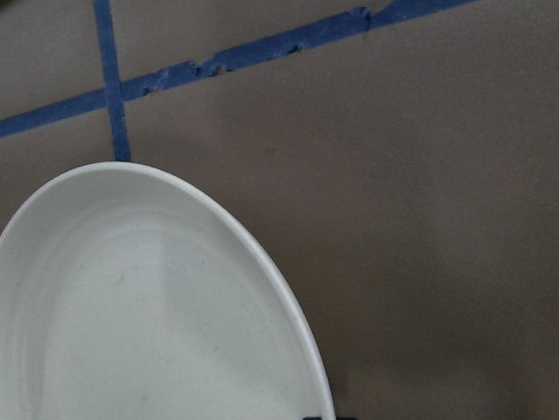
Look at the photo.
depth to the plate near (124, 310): 22.0 centimetres
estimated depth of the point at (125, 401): 22.0 centimetres
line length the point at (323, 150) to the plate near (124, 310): 12.3 centimetres
